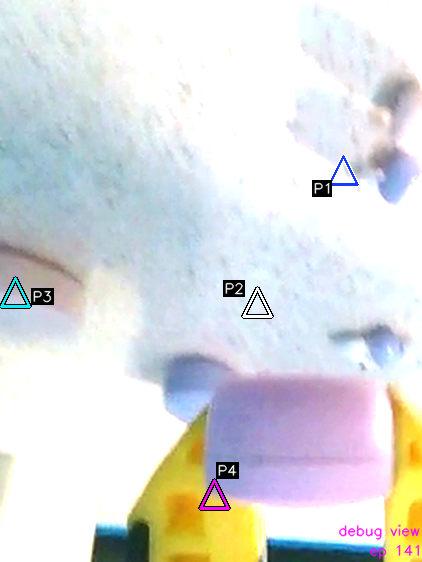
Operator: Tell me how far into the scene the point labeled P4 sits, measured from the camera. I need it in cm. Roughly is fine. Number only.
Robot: 15
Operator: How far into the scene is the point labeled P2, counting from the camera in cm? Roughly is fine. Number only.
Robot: 36
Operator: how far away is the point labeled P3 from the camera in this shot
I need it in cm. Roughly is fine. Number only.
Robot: 32
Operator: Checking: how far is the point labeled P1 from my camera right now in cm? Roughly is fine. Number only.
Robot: 27
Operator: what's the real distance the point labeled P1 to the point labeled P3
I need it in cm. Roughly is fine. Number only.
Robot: 15
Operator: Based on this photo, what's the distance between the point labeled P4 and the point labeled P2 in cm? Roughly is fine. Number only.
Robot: 21
